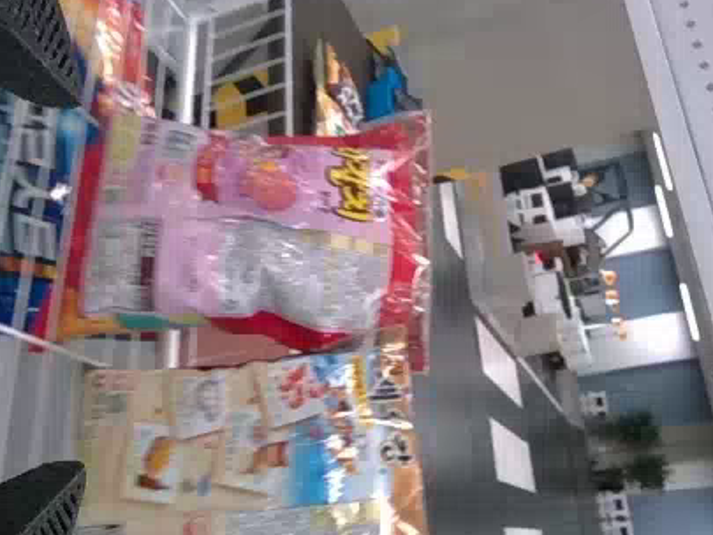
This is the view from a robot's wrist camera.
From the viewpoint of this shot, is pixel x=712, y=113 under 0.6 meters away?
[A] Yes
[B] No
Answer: A
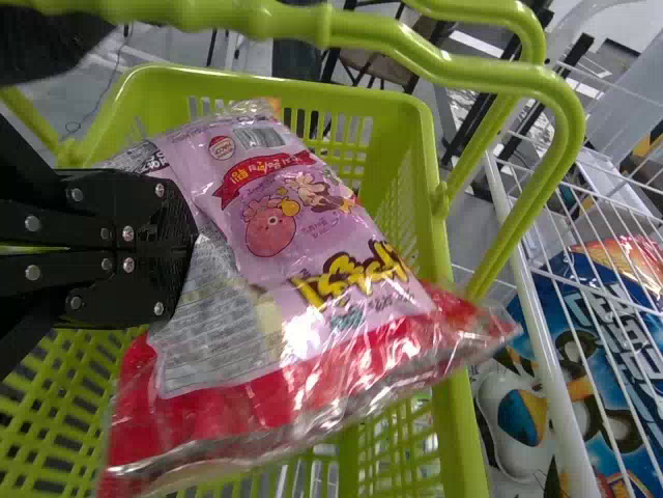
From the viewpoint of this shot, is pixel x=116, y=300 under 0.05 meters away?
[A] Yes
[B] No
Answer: B
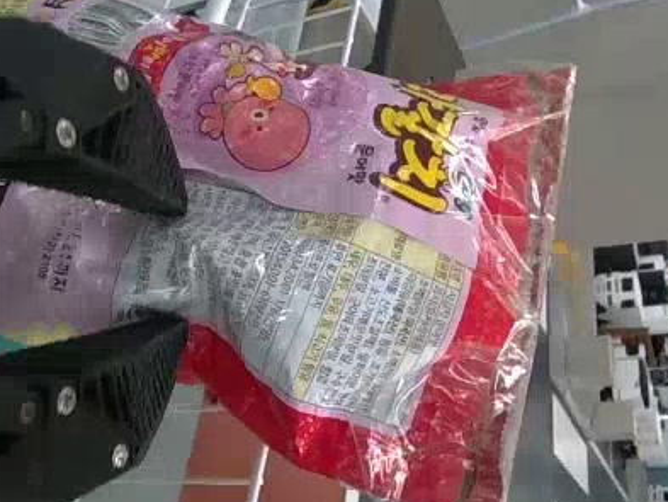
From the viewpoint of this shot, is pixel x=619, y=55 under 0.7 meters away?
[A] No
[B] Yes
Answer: A
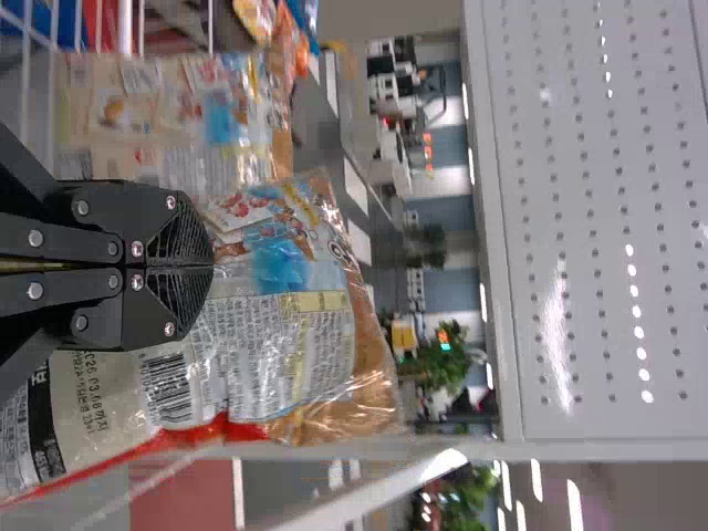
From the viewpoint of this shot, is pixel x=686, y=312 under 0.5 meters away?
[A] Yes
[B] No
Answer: A
